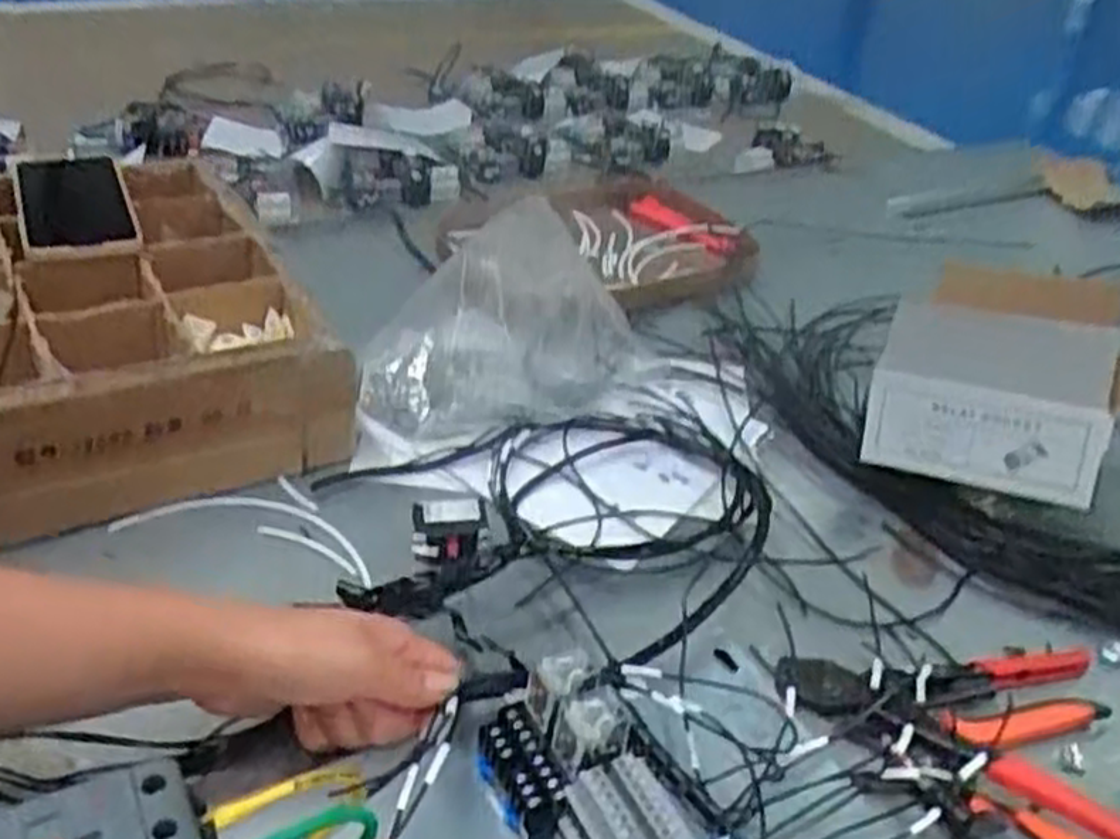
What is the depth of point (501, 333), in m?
0.755
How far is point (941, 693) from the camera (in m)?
0.595
